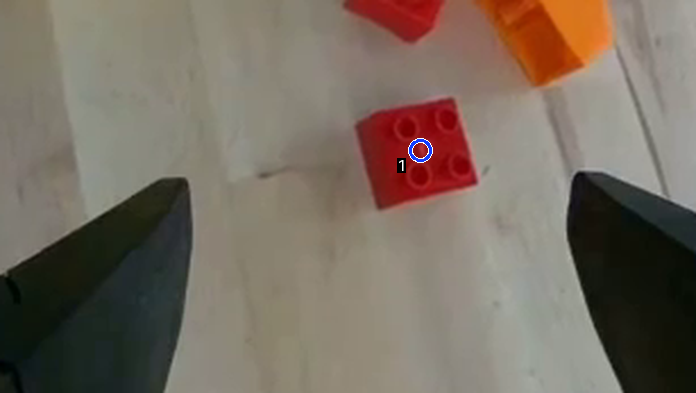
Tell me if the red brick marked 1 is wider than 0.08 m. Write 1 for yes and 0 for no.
0

